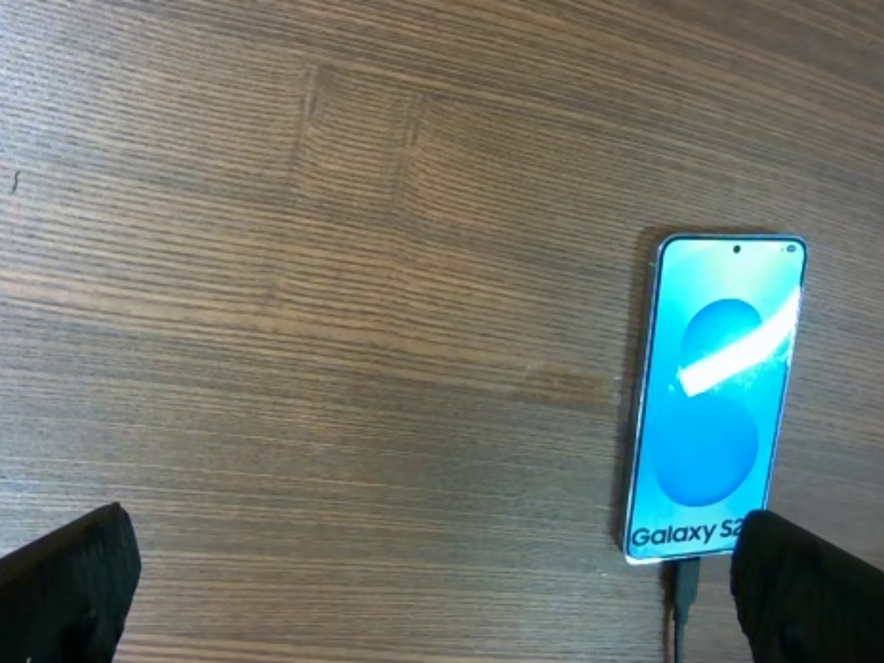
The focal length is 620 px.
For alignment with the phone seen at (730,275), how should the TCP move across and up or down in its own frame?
11.6 centimeters right and 2.1 centimeters down
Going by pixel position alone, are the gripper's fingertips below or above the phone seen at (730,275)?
below
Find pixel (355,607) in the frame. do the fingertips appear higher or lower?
higher
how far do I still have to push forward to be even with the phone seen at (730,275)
16.3 centimeters
